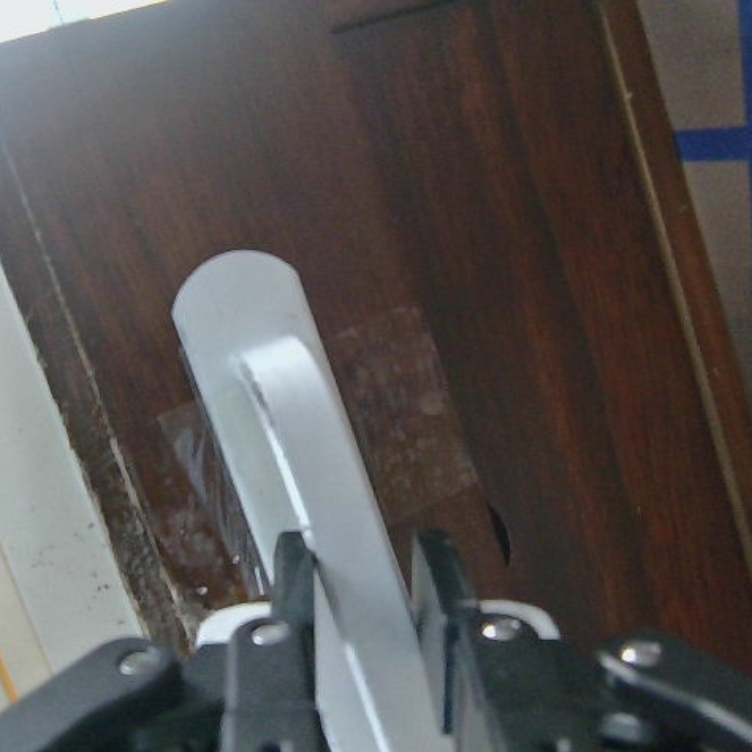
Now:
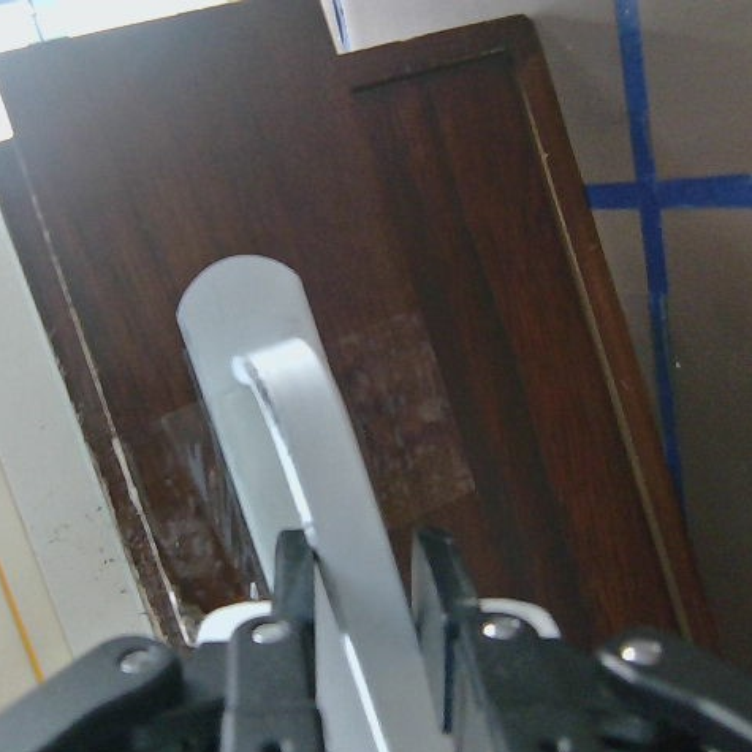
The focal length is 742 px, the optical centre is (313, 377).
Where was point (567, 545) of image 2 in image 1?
[644, 564]
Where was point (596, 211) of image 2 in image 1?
[688, 163]
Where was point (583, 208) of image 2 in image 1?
[672, 159]
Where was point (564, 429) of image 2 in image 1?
[644, 428]
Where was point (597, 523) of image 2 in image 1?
[680, 537]
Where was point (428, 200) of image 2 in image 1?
[485, 150]
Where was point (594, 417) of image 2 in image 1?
[680, 412]
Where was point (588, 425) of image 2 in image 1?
[672, 422]
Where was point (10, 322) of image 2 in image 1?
out of view
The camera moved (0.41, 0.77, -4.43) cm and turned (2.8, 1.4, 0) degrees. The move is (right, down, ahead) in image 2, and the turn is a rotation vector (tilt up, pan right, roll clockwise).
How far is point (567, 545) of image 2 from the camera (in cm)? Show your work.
Match in image 1: (644, 564)
Lens distortion: small
Without the rotation = (644, 564) rotated by (-2.8, -1.4, 0) degrees = (627, 601)
Shift in x = 627 - 567 = 60 px
Pixels from centre = 627 - 313 = 314 px
Depth = (focal length * move right - pixels from centre * move ahead) / shift = (742 * 0.41 - 314 * (-4.43)) / 60 = (304.22 - (-1391.02)) / 60 = 1695.24 / 60 = 28.3 cm
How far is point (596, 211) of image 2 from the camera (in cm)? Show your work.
Match in image 1: (688, 163)
Lens distortion: small
Without the rotation = (688, 163) rotated by (-2.8, -1.4, 0) degrees = (661, 204)
Shift in x = 661 - 596 = 65 px
Pixels from centre = 661 - 313 = 348 px
Depth = (focal length * move right - pixels from centre * move ahead) / shift = (742 * 0.41 - 348 * (-4.43)) / 65 = (304.22 - (-1541.64)) / 65 = 1845.86 / 65 = 28.4 cm
